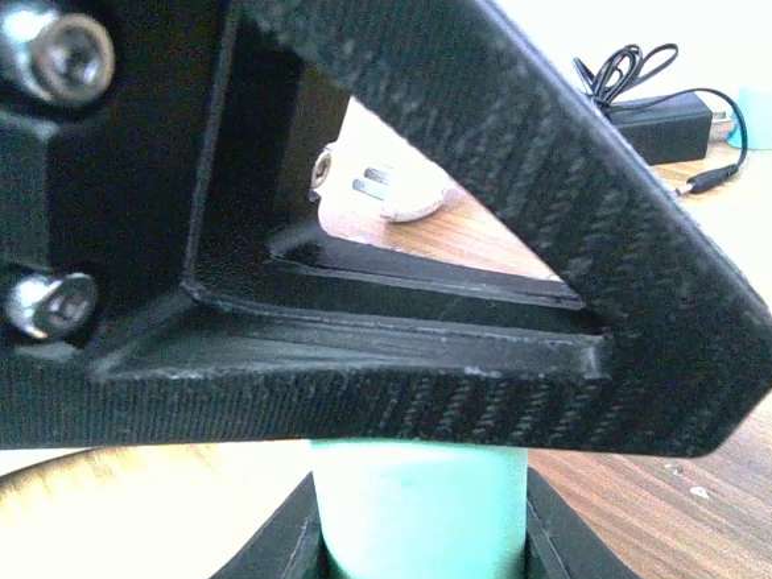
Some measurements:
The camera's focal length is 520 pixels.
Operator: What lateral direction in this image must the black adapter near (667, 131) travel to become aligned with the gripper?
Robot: Left.
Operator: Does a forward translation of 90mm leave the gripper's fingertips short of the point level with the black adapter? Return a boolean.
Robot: True
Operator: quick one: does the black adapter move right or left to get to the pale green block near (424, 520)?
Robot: Left.
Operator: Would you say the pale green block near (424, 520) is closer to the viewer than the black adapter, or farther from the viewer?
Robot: Closer.
